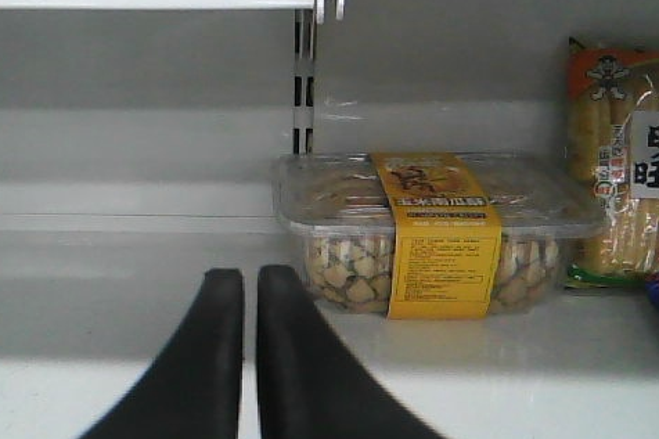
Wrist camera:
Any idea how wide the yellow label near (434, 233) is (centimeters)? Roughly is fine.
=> About 7 centimeters.
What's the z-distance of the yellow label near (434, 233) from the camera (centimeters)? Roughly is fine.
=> About 48 centimeters.
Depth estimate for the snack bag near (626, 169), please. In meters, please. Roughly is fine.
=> About 0.55 meters.
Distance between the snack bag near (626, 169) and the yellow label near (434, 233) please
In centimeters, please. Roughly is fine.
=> About 19 centimeters.
